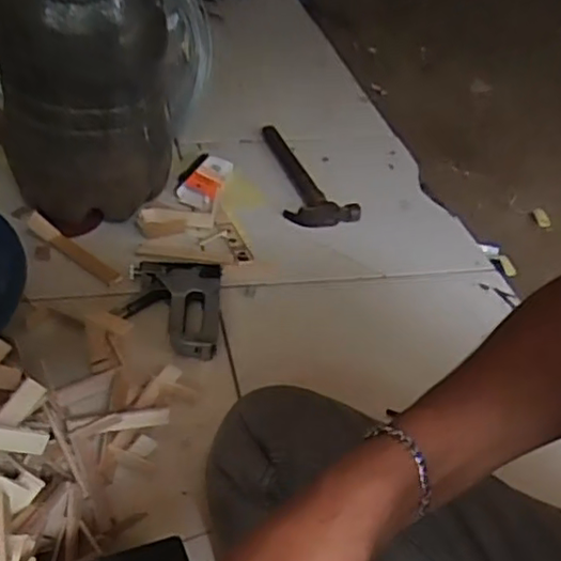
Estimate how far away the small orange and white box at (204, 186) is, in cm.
102.8
